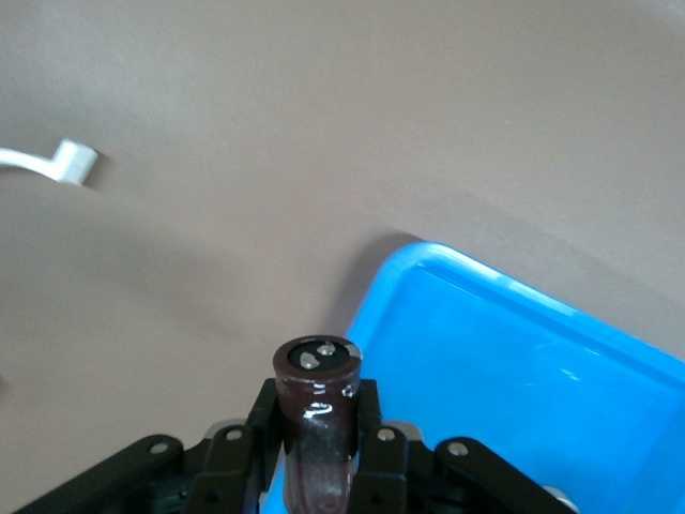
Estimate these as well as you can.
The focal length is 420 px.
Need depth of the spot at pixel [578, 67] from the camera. Approximately 29.5cm.
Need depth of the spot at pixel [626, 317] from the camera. Approximately 33.5cm.
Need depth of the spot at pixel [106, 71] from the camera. Approximately 26.3cm.
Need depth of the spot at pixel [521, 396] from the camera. Approximately 33.5cm.
